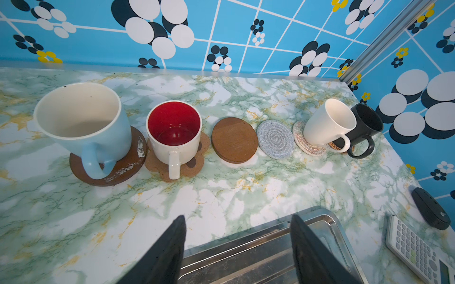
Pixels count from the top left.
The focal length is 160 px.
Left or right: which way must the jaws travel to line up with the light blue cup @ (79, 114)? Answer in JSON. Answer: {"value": "left"}
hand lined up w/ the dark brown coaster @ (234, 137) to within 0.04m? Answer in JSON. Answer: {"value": false}
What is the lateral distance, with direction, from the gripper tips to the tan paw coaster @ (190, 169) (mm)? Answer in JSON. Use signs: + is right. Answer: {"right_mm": -88}
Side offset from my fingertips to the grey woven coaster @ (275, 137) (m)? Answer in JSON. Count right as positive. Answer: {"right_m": 0.105}
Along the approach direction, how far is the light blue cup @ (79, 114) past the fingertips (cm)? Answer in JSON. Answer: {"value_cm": 15.9}
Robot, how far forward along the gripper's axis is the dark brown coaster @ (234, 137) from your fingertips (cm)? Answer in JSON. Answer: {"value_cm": 26.6}
